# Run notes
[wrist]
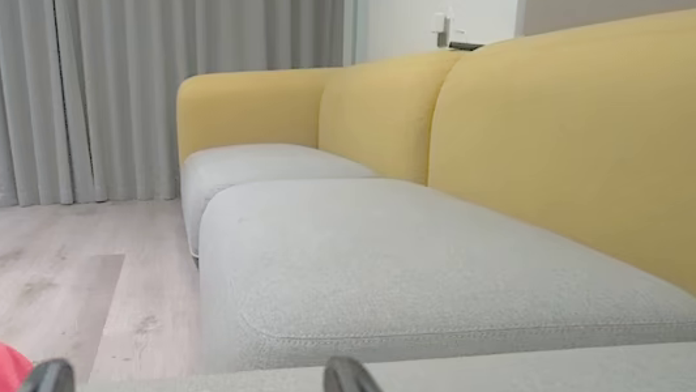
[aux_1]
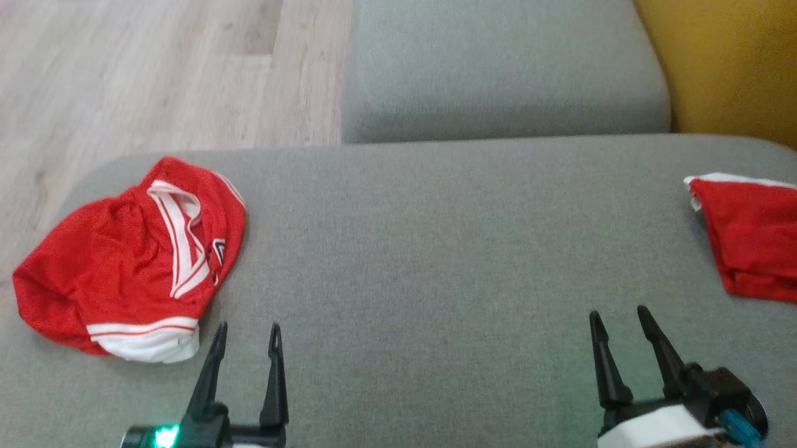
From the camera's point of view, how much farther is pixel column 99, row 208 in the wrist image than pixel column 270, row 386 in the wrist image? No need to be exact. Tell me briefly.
Approximately 2.9 meters.
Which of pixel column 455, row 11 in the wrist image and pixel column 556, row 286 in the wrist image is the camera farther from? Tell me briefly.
Pixel column 455, row 11 in the wrist image is further.
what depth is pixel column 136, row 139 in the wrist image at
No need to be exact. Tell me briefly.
Around 3.6 meters.
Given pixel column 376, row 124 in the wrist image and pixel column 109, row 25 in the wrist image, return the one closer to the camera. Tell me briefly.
It looks like pixel column 376, row 124 in the wrist image is nearer.
